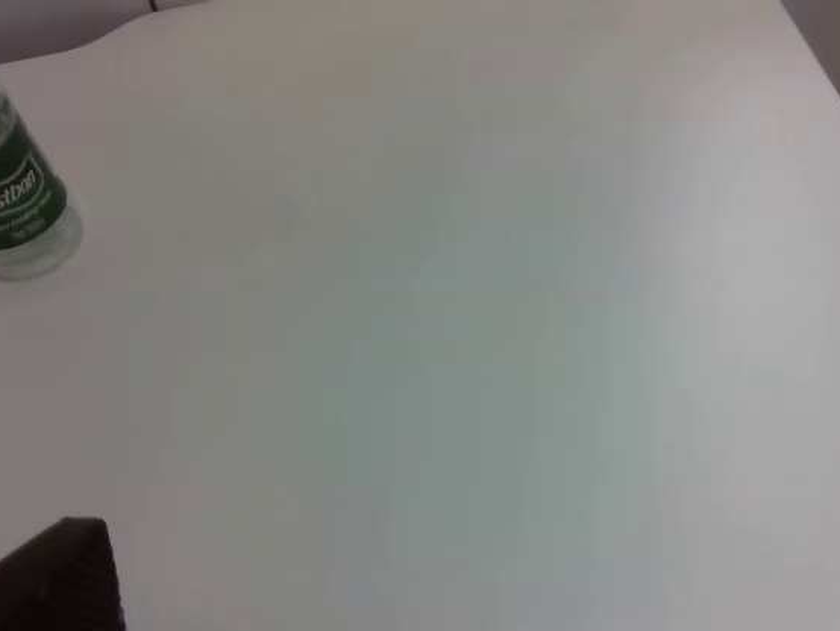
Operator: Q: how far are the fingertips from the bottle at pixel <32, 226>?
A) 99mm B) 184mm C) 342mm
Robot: C
